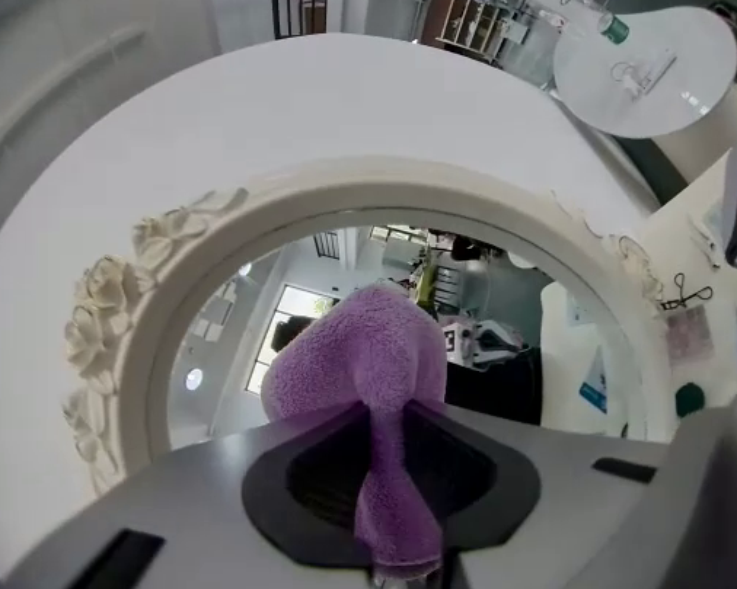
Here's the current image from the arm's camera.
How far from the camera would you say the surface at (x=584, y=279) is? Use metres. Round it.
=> Depth: 0.21 metres.
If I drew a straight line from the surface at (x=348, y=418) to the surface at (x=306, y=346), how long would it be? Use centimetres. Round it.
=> Estimated: 4 centimetres.
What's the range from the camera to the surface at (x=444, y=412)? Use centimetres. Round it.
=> 8 centimetres.
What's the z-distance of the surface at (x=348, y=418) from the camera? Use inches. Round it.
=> Its depth is about 3 inches.
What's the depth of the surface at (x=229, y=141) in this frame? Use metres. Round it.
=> The camera is 0.21 metres from the surface at (x=229, y=141).
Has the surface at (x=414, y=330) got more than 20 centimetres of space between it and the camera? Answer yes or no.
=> no
